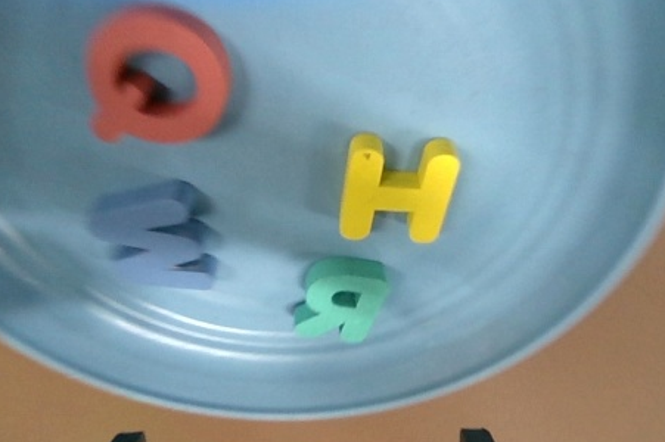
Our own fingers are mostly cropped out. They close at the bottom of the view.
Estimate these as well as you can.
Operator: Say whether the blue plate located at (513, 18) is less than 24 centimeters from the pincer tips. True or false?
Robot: True
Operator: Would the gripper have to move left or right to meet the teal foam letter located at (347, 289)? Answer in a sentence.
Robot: From the hand's current position, the teal foam letter located at (347, 289) is to the right.
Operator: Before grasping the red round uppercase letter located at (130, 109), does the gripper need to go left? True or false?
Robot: True
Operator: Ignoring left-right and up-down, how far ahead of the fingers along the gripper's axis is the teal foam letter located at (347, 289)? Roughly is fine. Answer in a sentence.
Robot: Along the gripper's pointing direction, the teal foam letter located at (347, 289) lies ahead of the fingertips by 2 centimeters.
